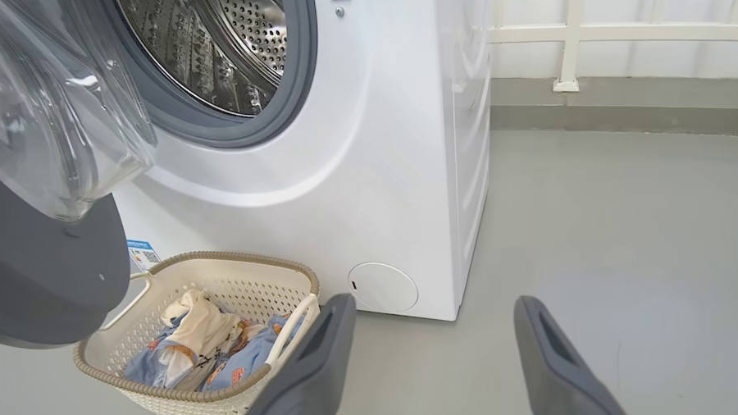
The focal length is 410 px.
**Question:** At what distance from the camera does the cream-white cloth appear?
**Answer:** about 531 mm

**Question:** Determine whether the round cap is narrower than 70 mm. Answer yes or no.
**Answer:** no

**Question:** Distance from the cream-white cloth to the round cap?
**Answer:** about 245 mm

**Question:** how far away is the round cap from the camera in this shot
**Answer:** about 572 mm

